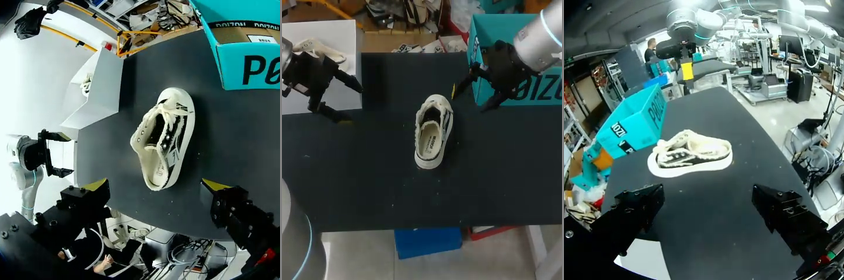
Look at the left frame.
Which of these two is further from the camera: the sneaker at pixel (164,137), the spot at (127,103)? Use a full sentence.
When the sneaker at pixel (164,137) and the spot at (127,103) are compared by camera distance, the farther is the spot at (127,103).

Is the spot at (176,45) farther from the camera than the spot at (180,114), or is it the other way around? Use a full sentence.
Depth comparison of the spot at (176,45) and the spot at (180,114): the farther is the spot at (176,45).

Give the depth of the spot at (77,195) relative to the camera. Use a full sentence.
The z-distance from the camera to the spot at (77,195) is 6.7 cm.

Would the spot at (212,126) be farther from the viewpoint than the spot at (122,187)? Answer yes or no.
no

